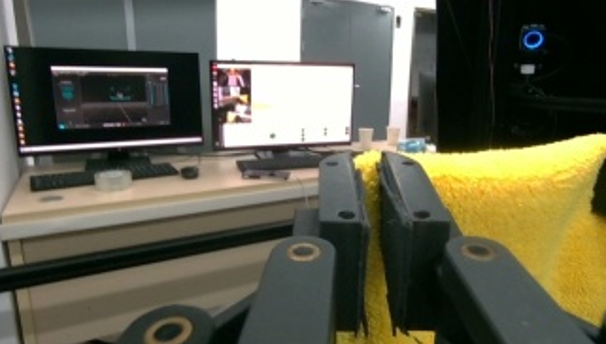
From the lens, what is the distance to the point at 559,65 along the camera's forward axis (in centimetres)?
122.4

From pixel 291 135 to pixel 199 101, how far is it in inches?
15.51

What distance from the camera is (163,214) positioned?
1211 mm

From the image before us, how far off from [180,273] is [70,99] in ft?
2.28

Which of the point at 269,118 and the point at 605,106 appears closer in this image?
the point at 605,106

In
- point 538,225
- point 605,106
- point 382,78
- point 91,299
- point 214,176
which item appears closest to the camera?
point 538,225

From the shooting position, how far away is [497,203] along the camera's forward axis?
0.13 meters

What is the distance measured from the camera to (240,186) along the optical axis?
4.419 feet

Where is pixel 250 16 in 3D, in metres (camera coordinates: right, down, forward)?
(-0.552, -1.643, 4.318)

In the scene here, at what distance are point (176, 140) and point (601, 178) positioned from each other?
1.56 m

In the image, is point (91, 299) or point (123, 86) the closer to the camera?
point (91, 299)

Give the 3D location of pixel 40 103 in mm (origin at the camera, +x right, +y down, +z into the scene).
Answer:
(-861, -228, 1383)

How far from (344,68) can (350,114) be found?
0.20 metres

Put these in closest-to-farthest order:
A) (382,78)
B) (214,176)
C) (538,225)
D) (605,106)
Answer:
(538,225), (605,106), (214,176), (382,78)

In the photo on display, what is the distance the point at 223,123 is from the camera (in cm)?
161.4

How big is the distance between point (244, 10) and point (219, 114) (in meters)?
3.07

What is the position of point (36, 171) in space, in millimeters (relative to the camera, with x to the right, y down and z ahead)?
(-908, -4, 1443)

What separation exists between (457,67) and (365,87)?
3.99 m

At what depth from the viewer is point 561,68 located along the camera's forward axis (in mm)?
1222

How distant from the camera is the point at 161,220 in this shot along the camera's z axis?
1.22 meters

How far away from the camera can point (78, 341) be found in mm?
1229

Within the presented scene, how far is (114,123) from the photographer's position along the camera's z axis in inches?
58.58

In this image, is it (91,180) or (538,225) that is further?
(91,180)
